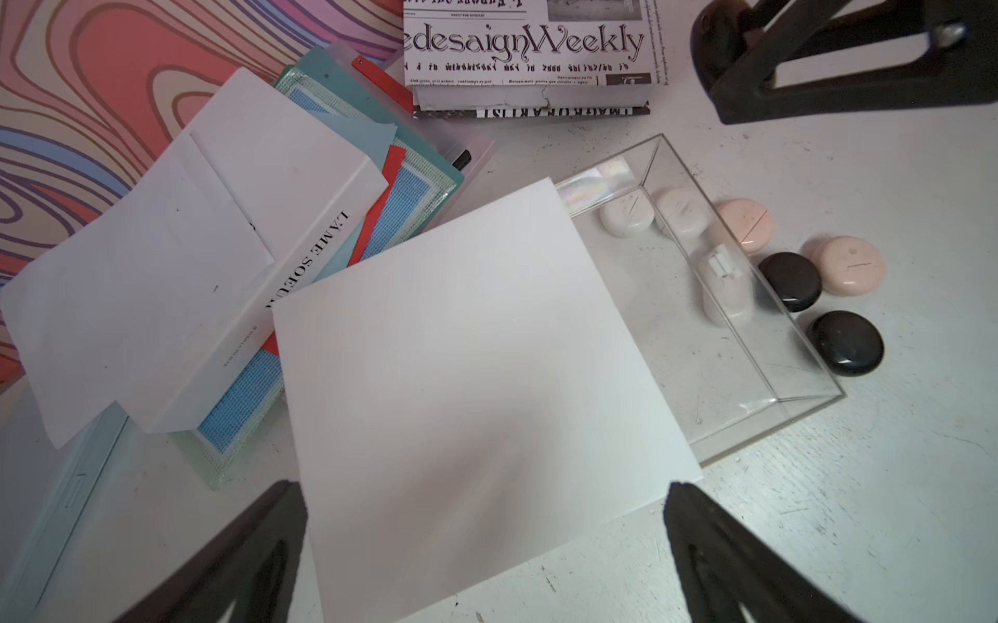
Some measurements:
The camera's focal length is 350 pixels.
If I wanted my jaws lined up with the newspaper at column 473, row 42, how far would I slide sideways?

About 25 mm left, I think.

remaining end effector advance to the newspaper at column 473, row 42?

Around 335 mm to go.

